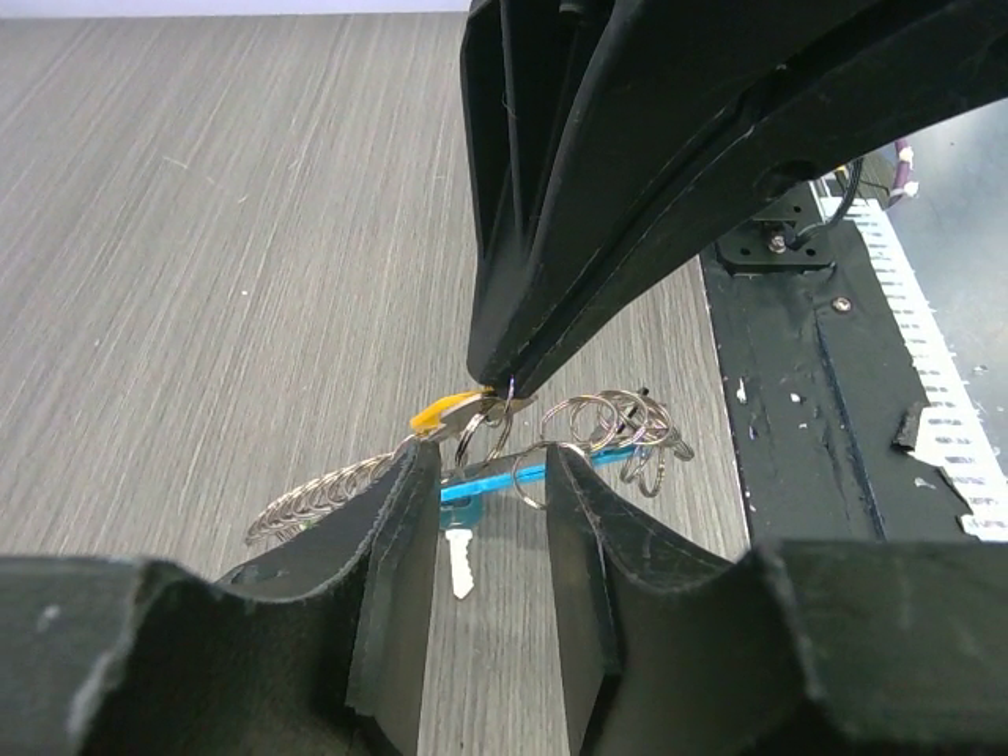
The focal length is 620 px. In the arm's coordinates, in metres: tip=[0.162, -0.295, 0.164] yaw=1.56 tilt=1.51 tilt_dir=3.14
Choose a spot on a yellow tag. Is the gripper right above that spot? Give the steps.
Yellow tag: at (435, 410)
Where the gripper would land: (520, 625)
Gap right in the picture ≈ -0.014 m
Gap up in the picture ≈ 0.014 m
Picture right, in the arm's axes = (cos(yaw), sin(yaw)) = (cos(1.56), sin(1.56)) = (0.011, 1.000)
Picture up, in the arm's axes = (-sin(yaw), cos(yaw)) = (-1.000, 0.011)
Move = gap right · picture right + gap up · picture up = -0.014 · (0.011, 1.000) + 0.014 · (-1.000, 0.011) = (-0.014, -0.014) m
New position = tip + move = (0.162, -0.295) + (-0.014, -0.014) = (0.148, -0.309) m
Length of the move = √((-0.014)² + (-0.014)²) = 0.01980 m
Lined up (within 0.02 m)? 0.01980 < 0.02, so yes
